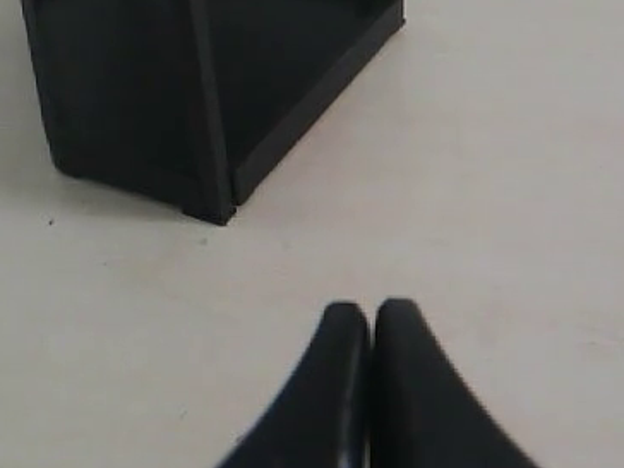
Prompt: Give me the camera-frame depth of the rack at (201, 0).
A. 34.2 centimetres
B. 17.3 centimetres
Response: A

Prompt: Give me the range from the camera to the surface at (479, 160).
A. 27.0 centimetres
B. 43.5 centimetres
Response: B

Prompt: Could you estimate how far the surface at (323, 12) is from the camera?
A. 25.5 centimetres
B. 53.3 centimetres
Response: B

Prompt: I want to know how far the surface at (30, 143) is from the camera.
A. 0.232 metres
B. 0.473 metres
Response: B

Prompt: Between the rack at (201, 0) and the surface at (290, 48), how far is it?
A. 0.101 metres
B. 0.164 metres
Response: B

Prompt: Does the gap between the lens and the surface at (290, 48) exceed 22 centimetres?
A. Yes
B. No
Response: A

